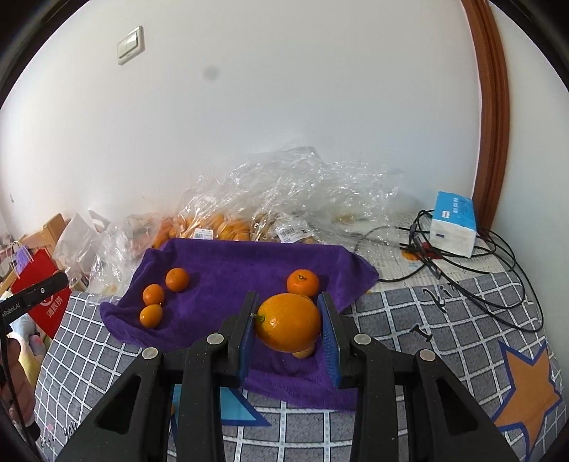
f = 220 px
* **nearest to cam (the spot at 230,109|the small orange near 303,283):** The small orange near 303,283
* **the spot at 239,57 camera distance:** 30.1 cm
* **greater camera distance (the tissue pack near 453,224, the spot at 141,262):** The spot at 141,262
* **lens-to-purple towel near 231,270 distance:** 35.1 cm
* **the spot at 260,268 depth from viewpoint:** 34.4 cm
